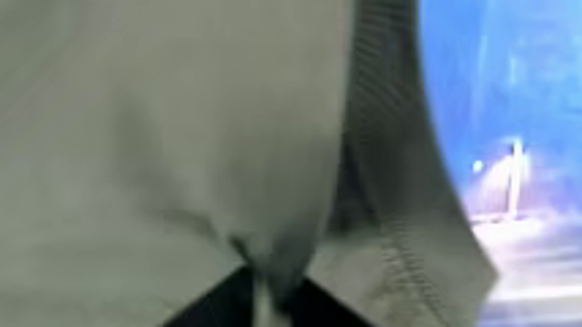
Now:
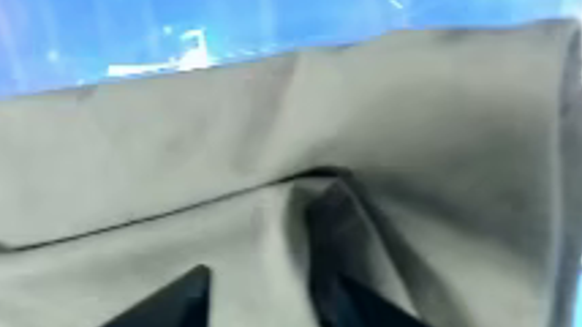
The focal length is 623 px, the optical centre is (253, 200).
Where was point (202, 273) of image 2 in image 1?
on the gripper
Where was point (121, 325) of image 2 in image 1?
on the gripper
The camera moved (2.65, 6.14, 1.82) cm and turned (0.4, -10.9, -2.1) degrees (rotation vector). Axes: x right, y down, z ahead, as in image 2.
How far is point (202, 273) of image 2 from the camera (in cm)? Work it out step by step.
In image 1: it moves with the camera, so can't triangulate
Estimated depth ≈ 15.9 cm
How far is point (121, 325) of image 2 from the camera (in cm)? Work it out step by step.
In image 1: it moves with the camera, so can't triangulate
Estimated depth ≈ 12.5 cm
